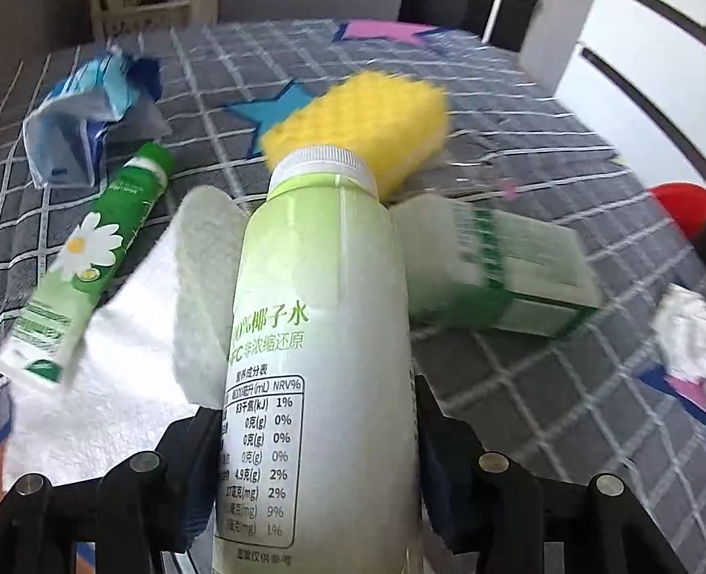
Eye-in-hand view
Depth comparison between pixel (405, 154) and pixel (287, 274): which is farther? pixel (405, 154)
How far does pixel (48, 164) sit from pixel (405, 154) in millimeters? around 217 millimeters
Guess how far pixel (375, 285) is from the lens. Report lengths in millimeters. around 106 millimeters
